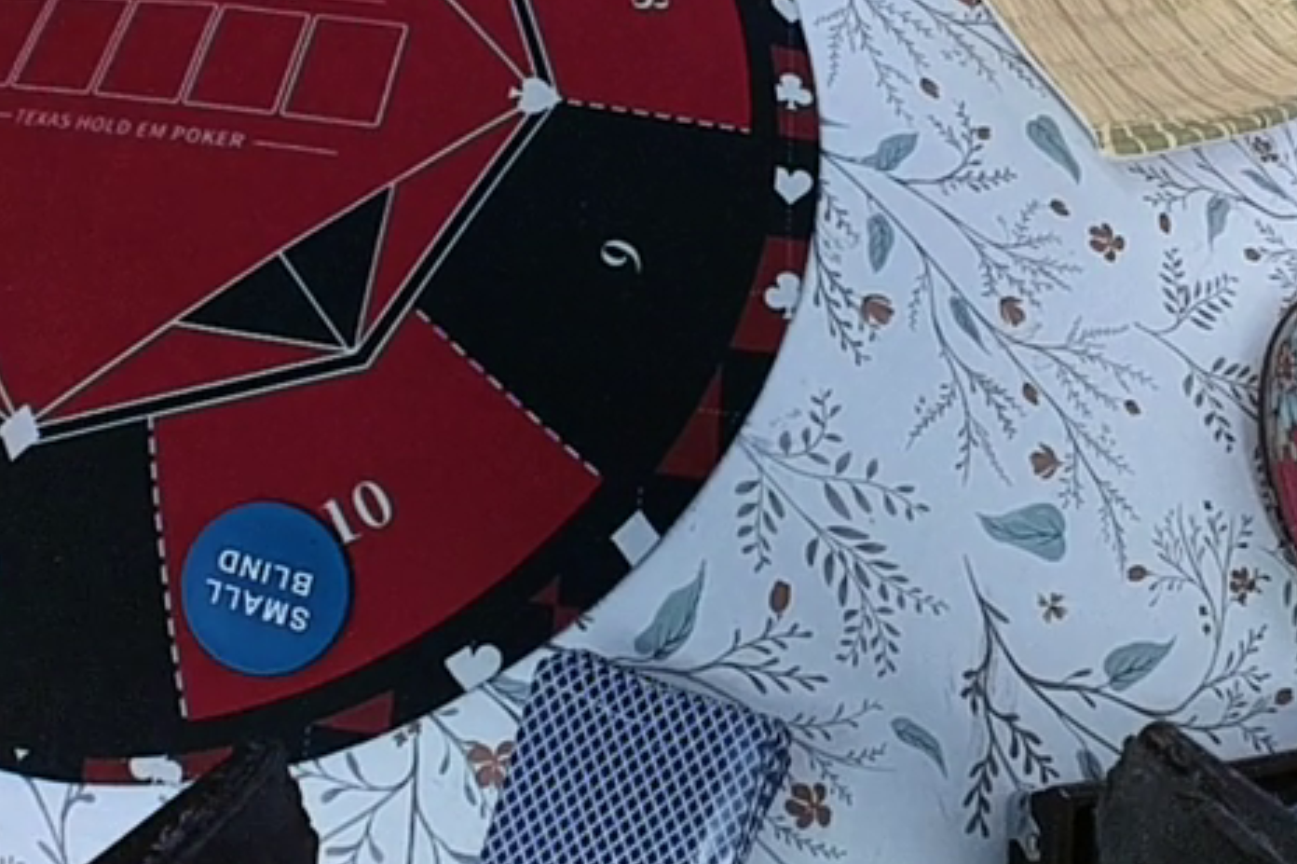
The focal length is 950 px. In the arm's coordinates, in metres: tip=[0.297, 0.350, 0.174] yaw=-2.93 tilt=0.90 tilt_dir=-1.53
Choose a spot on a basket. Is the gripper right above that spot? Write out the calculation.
Basket: at (1172, 32)
Spot straight below the gripper: (592, 766)
Gap right in the image ≈ 0.268 m
Gap up in the image ≈ 0.300 m
Image right, in the arm's axes = (cos(yaw), sin(yaw)) = (cos(-2.93), sin(-2.93)) = (-0.978, -0.210)
Image up, in the arm's axes = (-sin(yaw), cos(yaw)) = (0.210, -0.978)
Move = gap right × image right + gap up × image up = 0.268 × (-0.978, -0.210) + 0.300 × (0.210, -0.978) = (-0.199, -0.350) m
Goal = tip + move = (0.297, 0.350) + (-0.199, -0.350) = (0.098, 0.000) m
Length of the move = √((-0.199)² + (-0.350)²) = 0.403 m
Lined up (within 0.02 m)? 0.403 ≥ 0.02, so no
